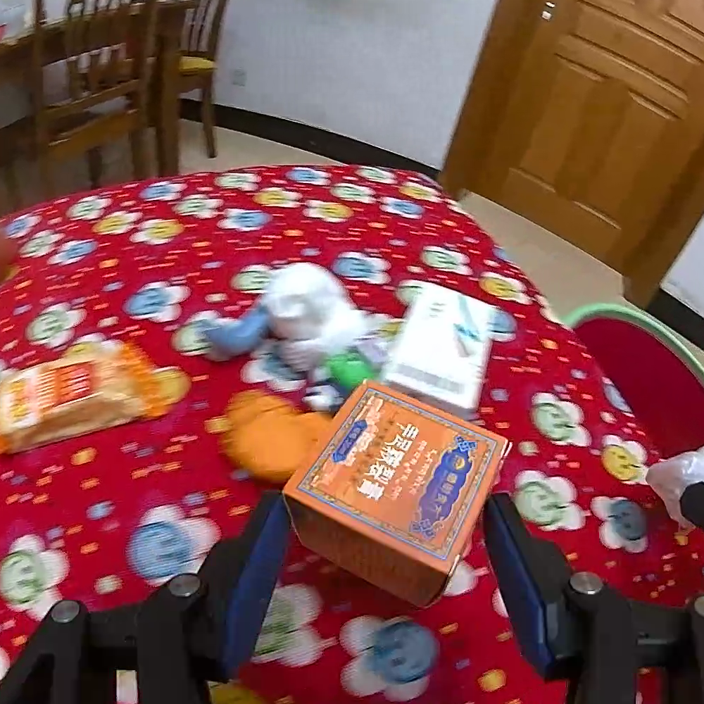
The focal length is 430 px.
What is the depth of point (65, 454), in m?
0.167
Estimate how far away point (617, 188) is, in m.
1.465
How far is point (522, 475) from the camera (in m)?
0.219
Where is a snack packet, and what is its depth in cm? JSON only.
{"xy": [93, 389], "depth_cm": 17.2}
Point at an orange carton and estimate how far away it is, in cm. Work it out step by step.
Pixel: (390, 494)
Edges: (314, 450), (473, 528)
Size in the image = sqrt((473 - 314)^2 + (528 - 450)^2) = 177 px
Real size ≈ 4.6 cm
Depth = focal length * real size / size in the image = 430 * 4.6 / 177 = 11.2 cm
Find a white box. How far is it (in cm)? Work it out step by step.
Pixel: (441, 348)
Edges: (399, 331), (486, 364)
Size in the image = sqrt((486 - 399)^2 + (364 - 331)^2) = 93 px
Real size ≈ 5.2 cm
Depth = focal length * real size / size in the image = 430 * 5.2 / 93 = 24.0 cm
